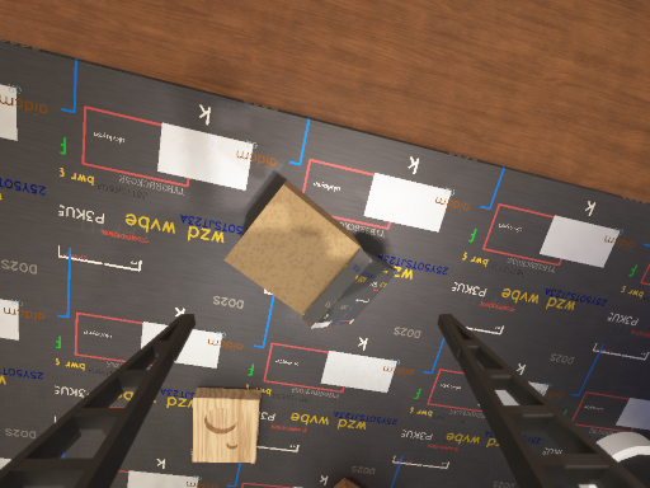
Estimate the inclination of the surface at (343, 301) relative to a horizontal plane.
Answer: about 50°
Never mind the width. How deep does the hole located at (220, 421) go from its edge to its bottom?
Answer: about 0.5 centimeters
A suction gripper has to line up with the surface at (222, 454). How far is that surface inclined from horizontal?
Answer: about 1°
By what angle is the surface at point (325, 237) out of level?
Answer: about 0°
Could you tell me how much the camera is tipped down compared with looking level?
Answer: about 75°
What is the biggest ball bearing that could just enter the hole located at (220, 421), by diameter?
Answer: about 2.9 centimeters
